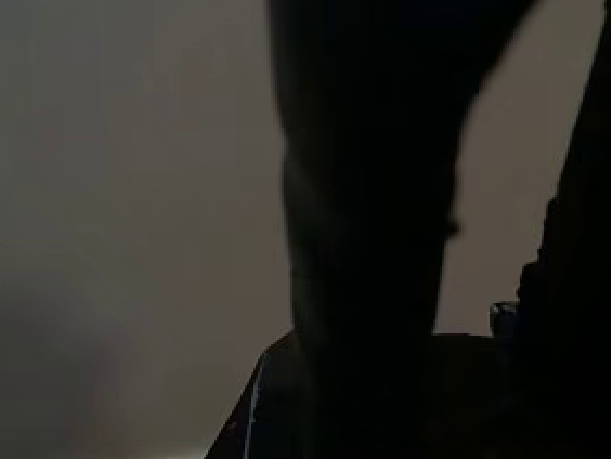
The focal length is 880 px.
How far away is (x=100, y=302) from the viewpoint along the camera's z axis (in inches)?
19.63

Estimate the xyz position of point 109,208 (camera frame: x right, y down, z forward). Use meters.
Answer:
(-0.099, -0.011, 0.447)

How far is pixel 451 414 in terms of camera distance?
7.0 centimetres

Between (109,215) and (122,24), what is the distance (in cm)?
11.4

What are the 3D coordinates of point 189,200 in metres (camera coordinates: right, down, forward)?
(-0.059, -0.015, 0.450)

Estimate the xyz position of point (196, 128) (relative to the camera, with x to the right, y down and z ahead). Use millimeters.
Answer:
(-52, -48, 416)

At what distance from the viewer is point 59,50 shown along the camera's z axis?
37.5 centimetres

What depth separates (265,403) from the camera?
0.081m

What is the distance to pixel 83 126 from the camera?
1.334ft

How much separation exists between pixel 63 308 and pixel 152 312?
49 mm

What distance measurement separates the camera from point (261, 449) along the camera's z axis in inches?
2.99

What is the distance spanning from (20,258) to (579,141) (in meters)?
0.435

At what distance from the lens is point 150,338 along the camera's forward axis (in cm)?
53.3

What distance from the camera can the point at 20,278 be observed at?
1.555 feet

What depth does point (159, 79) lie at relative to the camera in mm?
393

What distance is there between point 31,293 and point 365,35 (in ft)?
1.524
